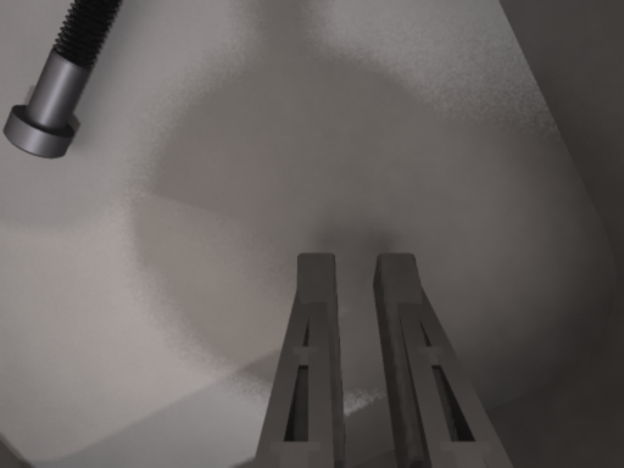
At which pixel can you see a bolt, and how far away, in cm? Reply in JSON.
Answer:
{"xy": [61, 82], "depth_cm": 8.9}

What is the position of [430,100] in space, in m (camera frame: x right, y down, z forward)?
(0.025, -0.029, 0.094)

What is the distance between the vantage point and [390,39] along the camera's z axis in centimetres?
9.1

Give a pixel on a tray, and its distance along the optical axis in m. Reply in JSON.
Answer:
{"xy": [285, 168], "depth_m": 0.101}

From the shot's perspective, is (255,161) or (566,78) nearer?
(566,78)

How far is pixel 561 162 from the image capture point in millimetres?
96

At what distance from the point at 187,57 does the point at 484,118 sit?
0.215 feet

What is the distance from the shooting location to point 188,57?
95mm

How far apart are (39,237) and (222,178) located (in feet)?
0.167

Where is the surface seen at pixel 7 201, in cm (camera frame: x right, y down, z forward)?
(-7.6, -0.8, 10.9)

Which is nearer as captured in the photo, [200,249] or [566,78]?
[566,78]

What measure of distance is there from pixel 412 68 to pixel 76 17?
2.68 inches

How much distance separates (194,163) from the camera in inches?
4.03

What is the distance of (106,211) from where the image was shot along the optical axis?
108 millimetres

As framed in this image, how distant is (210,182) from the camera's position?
0.103m

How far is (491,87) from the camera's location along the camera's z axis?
9.2cm

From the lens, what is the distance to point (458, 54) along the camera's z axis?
0.298ft

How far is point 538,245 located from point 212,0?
0.296 feet
